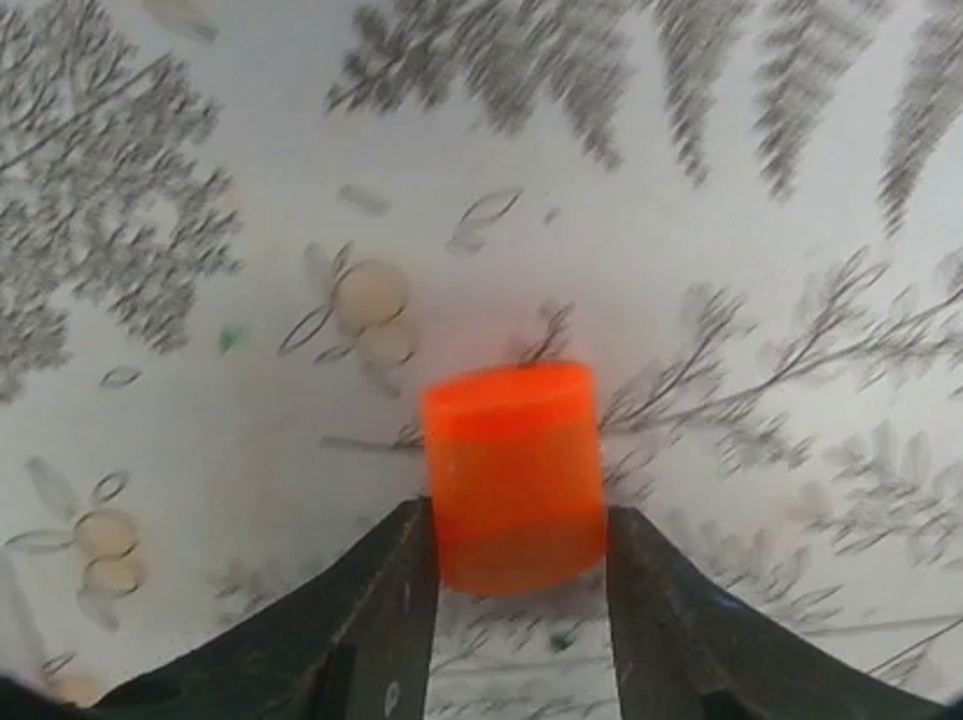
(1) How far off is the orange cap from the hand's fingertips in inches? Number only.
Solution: 0.9
